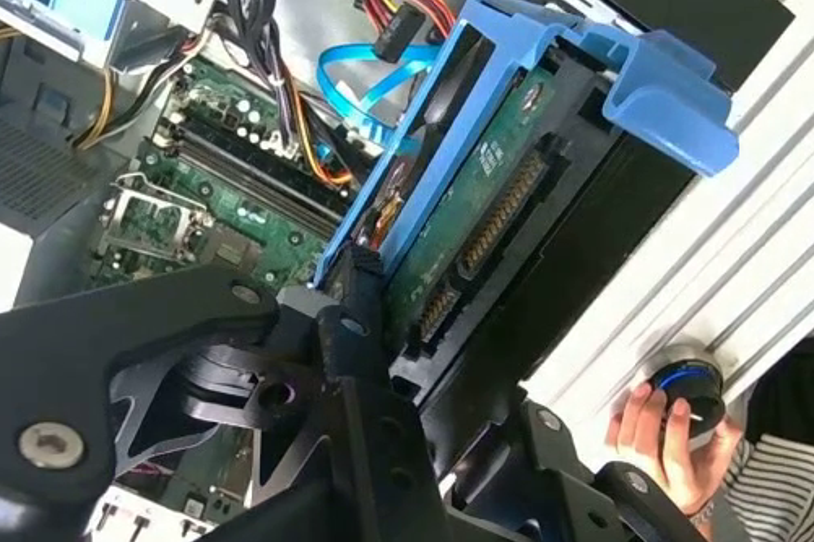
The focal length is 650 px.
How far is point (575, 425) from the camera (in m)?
0.600
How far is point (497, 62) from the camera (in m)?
0.136
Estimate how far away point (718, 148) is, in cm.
10.0
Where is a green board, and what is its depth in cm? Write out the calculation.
Pixel: (489, 167)
Endpoints: (388, 324), (549, 74)
Size in pixels = sqrt((549 - 388)^2 + (324 - 74)^2) = 297 px
Physical size ≈ 5.8 cm
Distance = focal length * physical size / size in pixels = 650 * 5.8 / 297 = 12.7 cm
